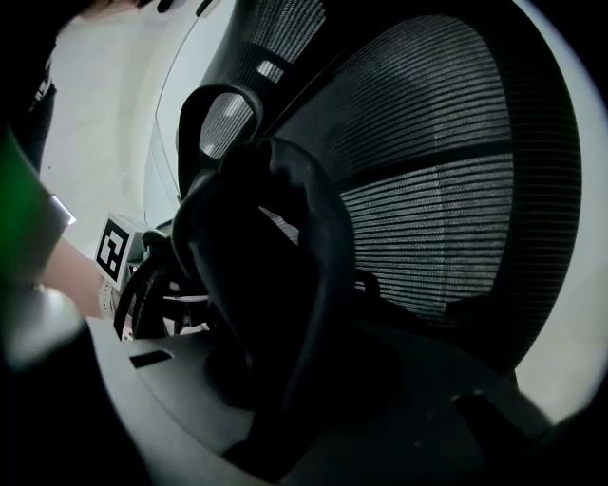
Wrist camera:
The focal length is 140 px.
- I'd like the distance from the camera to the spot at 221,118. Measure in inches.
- It's about 11.4 inches away.
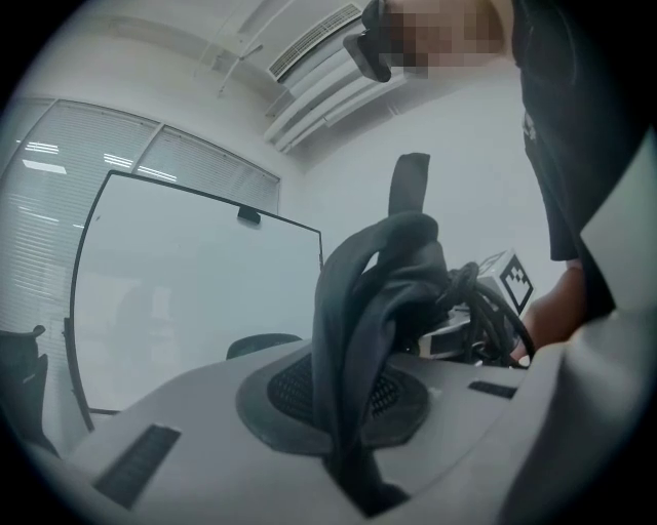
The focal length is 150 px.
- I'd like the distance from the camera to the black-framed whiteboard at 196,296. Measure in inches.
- It's about 19.5 inches away.
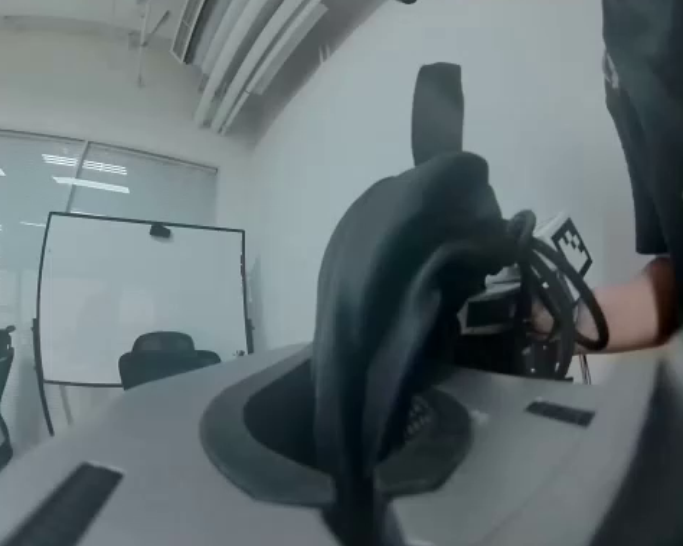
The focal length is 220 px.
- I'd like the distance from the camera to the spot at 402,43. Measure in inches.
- It's about 26.8 inches away.
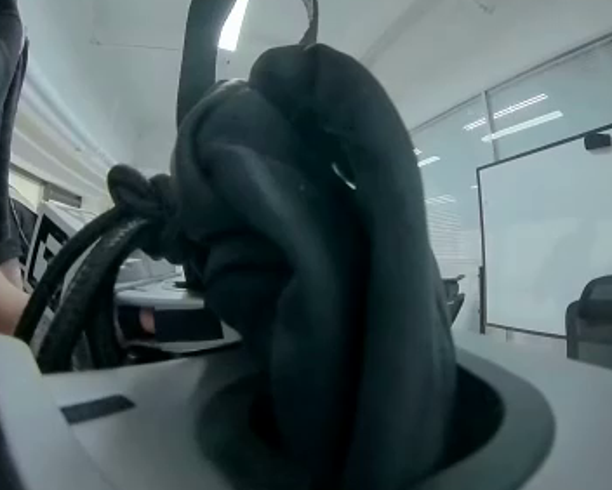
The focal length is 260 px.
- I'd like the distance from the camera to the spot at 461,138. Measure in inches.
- It's about 65.5 inches away.
